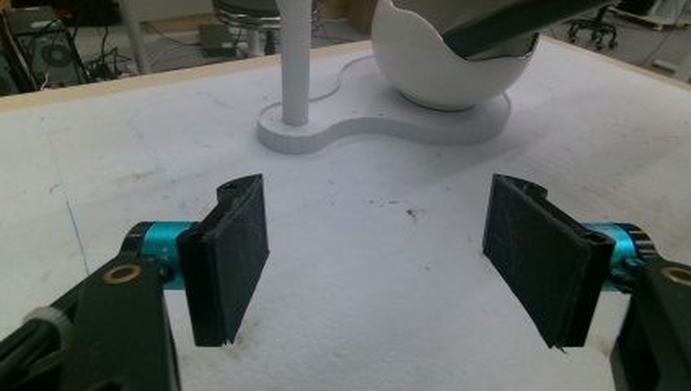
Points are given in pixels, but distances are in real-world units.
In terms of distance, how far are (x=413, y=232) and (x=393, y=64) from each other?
0.145 meters

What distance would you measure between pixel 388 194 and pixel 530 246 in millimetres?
154

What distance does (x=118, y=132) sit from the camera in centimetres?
26.5

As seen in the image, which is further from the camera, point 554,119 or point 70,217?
point 554,119

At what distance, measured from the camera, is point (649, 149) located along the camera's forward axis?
0.326m

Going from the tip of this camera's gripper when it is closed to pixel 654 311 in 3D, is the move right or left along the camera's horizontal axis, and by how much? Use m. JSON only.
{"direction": "right", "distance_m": 0.045}

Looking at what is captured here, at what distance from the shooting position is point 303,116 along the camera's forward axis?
269 millimetres

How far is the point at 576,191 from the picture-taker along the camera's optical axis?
0.868 ft

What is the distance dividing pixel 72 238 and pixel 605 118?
0.470 m

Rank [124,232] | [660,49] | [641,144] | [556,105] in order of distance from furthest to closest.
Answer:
[660,49]
[556,105]
[641,144]
[124,232]

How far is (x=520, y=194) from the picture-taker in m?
0.093

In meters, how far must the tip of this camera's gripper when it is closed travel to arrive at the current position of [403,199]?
0.128

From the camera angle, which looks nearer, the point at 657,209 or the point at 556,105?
the point at 657,209

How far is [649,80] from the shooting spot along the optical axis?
47.5 cm

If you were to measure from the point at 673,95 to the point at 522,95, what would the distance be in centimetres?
22.1

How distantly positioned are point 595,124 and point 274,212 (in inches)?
13.23

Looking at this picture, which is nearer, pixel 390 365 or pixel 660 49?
pixel 390 365

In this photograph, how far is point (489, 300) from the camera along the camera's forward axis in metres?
0.184

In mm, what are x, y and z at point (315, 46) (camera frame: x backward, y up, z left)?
(-2175, 920, 188)

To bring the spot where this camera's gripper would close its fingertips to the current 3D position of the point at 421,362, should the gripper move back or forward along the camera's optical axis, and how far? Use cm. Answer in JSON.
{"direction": "forward", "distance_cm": 4.3}

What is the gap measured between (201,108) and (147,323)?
0.280m

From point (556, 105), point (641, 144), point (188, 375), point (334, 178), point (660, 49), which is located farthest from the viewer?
point (660, 49)

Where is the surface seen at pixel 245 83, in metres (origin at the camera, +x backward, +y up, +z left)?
(-0.345, 0.109, 0.098)

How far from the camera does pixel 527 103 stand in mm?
376

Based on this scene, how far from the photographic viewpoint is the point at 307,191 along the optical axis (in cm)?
23.5

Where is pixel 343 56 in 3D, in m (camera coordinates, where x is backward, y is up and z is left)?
(-0.416, 0.164, 0.003)

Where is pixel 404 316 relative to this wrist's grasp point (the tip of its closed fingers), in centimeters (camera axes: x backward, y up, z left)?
(-5.9, -5.2, -1.9)
